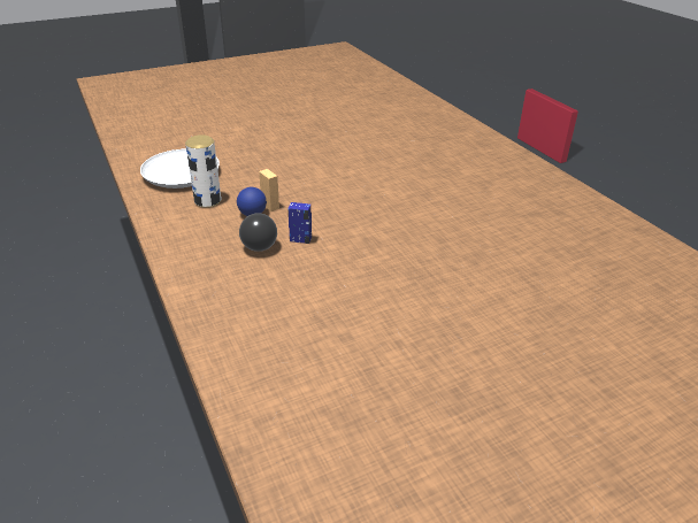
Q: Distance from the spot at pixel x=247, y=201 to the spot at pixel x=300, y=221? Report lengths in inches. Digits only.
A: 5.0
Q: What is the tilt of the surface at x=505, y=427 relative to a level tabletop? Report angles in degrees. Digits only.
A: 0
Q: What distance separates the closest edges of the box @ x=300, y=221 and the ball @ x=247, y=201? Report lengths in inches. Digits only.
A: 3.2
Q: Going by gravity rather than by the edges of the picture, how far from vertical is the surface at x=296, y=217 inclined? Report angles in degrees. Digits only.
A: 0
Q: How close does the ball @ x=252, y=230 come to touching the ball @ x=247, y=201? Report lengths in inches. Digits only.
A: 2.1
